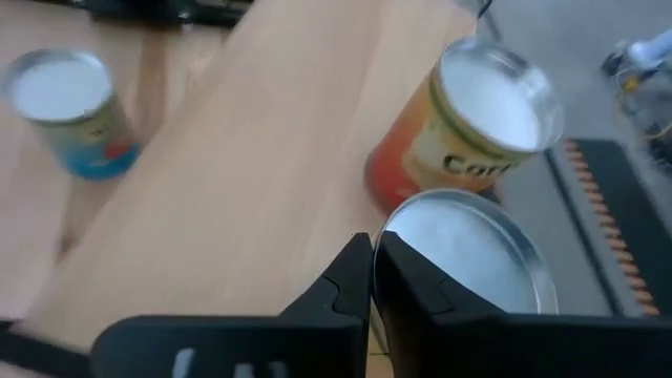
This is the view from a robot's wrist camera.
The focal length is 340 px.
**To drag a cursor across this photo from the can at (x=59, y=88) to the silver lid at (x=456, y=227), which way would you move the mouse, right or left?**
right

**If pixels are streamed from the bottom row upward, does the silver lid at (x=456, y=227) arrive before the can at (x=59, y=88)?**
yes

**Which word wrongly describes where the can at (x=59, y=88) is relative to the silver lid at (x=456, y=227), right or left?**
right

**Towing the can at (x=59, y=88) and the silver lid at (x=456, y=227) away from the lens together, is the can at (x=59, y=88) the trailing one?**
no

